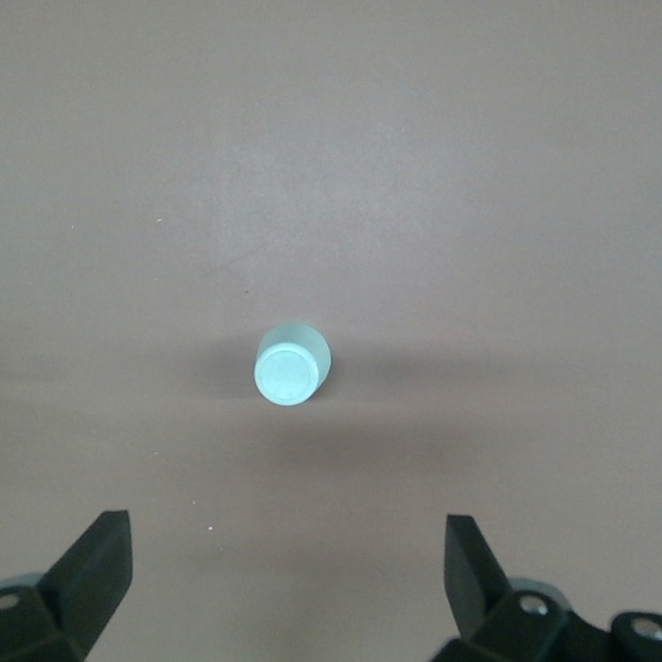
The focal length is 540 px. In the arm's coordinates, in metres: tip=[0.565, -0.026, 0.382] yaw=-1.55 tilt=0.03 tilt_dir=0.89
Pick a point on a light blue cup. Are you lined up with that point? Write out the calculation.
Light blue cup: pixel (293, 364)
Going straight down, the gripper lands at: (322, 365)
Error right in the picture: about -0.025 m
Error up in the picture: about 0.005 m
Picture right, in the arm's axes = (cos(yaw), sin(yaw)) = (cos(-1.55), sin(-1.55)) = (0.021, -1.000)
Picture up, in the arm's axes = (-sin(yaw), cos(yaw)) = (1.000, 0.021)
Move = error right * picture right + error up * picture up = -0.025 * (0.021, -1.000) + 0.005 * (1.000, 0.021) = (0.004, 0.025) m
New position = tip + move = (0.565, -0.026) + (0.004, 0.025) = (0.569, -0.001) m
Distance to move = sqrt(0.004^2 + 0.025^2) = 0.025 m
Lined up (within 0.02 m)? 0.025 >= 0.02, so no
